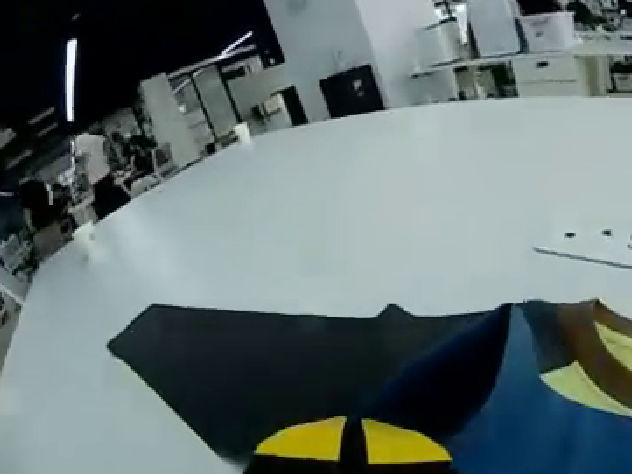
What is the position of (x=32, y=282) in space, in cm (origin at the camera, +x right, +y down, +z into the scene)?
(-89.2, 13.4, 89.7)

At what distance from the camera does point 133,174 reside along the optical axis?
4617 mm

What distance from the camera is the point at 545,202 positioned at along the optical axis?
31.9 cm

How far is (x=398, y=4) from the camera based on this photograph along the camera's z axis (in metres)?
2.305

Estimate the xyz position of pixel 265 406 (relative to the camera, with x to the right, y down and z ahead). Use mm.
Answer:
(-35, 111, 224)

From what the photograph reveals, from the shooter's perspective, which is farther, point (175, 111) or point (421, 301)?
point (175, 111)

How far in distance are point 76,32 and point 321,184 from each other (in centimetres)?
423.2

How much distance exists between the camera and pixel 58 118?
174.78 inches

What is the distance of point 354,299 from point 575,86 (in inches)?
79.10

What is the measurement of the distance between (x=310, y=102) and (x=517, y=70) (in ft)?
5.682

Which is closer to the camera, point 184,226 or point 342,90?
point 184,226

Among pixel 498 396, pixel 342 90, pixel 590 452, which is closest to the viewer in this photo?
pixel 590 452

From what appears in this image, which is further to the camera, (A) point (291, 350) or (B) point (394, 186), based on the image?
(B) point (394, 186)

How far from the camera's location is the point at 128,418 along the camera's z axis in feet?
0.827

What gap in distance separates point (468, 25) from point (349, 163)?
1.826 m

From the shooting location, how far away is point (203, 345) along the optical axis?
31.3 centimetres

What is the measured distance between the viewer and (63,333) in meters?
0.459

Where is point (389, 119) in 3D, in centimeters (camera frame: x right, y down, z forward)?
(19.3, -31.5, 93.9)

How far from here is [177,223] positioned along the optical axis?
74.6 cm

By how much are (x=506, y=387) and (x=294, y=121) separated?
3.434 metres

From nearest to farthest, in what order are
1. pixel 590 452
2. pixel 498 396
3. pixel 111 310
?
pixel 590 452
pixel 498 396
pixel 111 310

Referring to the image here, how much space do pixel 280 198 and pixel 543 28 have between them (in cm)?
185.9

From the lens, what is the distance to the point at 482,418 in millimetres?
146
